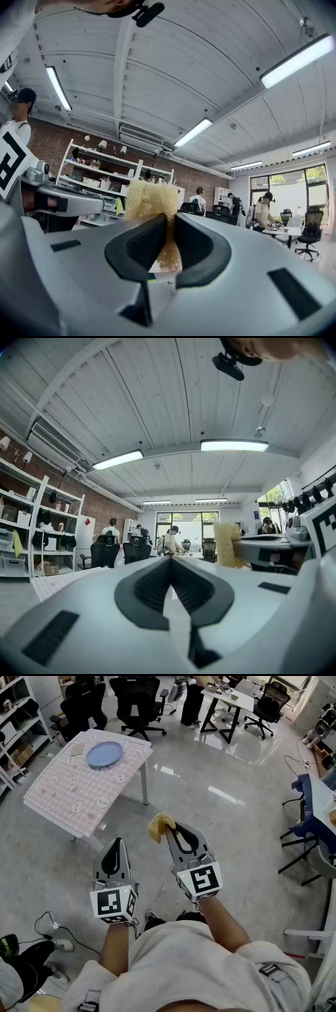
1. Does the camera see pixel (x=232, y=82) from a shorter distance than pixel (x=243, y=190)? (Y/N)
Y.
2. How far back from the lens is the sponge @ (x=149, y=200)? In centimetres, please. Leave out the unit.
11
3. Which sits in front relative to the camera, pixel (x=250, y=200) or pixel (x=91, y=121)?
pixel (x=91, y=121)
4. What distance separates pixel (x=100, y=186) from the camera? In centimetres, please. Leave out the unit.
224
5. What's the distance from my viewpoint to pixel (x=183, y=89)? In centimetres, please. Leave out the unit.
136
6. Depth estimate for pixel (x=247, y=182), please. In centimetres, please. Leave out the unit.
384
